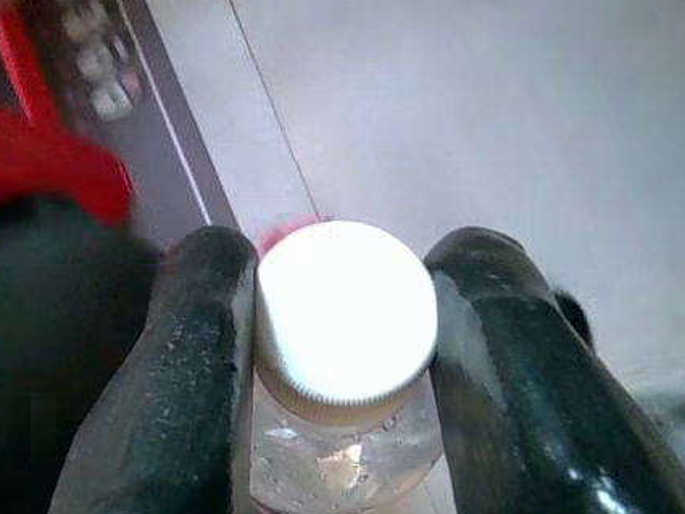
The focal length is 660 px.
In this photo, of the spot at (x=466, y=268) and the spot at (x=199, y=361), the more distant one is the spot at (x=466, y=268).
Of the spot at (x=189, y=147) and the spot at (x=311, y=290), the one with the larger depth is the spot at (x=189, y=147).
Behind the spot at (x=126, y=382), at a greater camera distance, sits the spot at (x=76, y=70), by 25.7 inches.
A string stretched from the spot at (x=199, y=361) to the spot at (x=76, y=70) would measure 29.3 inches.
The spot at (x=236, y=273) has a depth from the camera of 3.3 inches.
